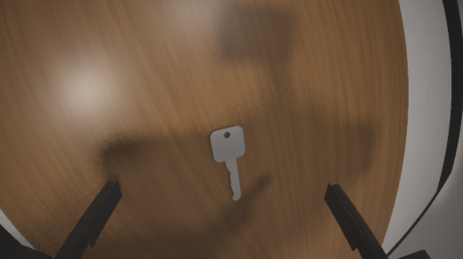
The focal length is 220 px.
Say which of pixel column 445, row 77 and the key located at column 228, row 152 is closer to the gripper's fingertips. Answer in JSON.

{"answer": "key located at column 228, row 152"}

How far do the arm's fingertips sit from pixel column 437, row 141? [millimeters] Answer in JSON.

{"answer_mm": 439}

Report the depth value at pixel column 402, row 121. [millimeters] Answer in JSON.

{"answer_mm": 196}

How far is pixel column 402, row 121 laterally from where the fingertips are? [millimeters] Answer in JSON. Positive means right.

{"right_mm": 211}

